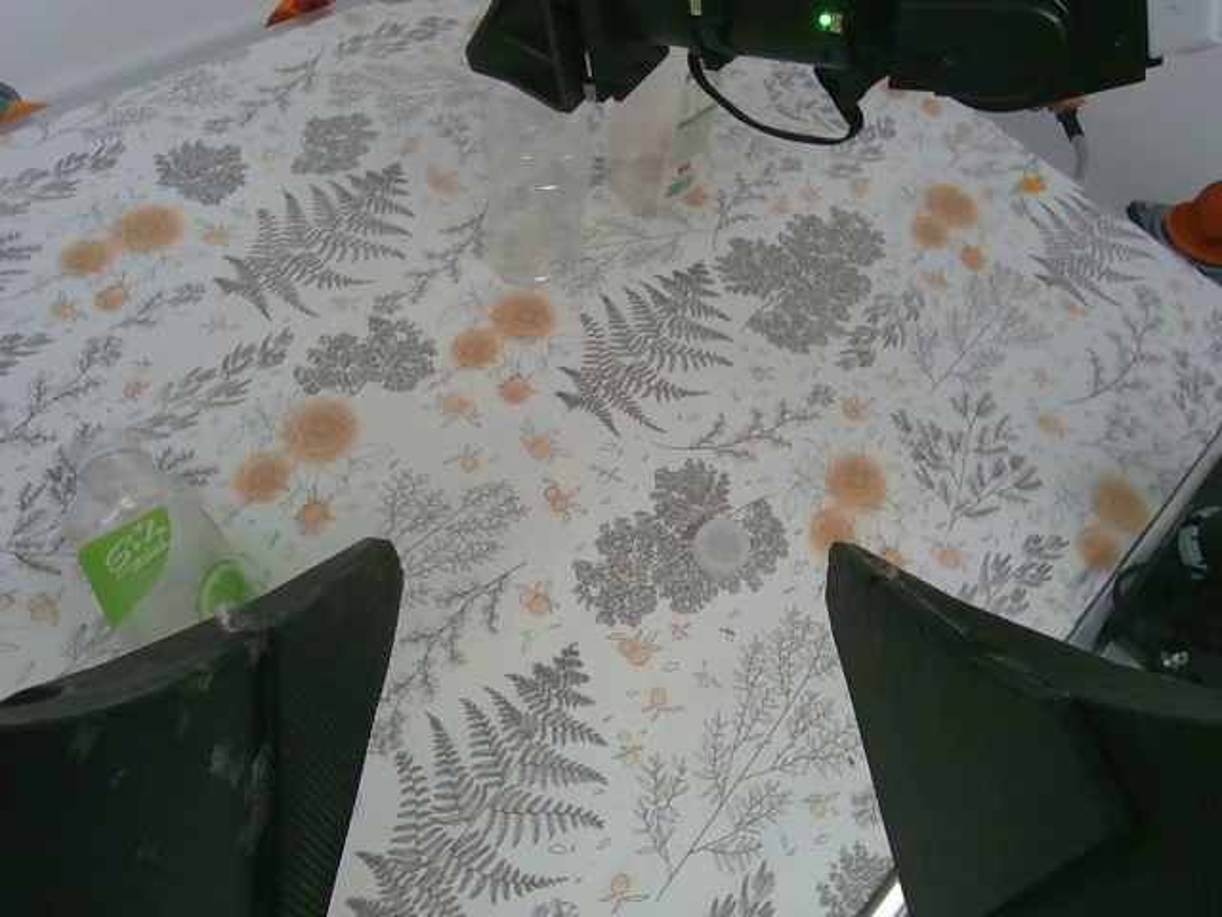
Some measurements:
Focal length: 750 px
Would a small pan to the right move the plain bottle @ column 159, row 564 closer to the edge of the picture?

yes

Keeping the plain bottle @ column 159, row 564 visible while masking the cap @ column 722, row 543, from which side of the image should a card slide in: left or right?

right

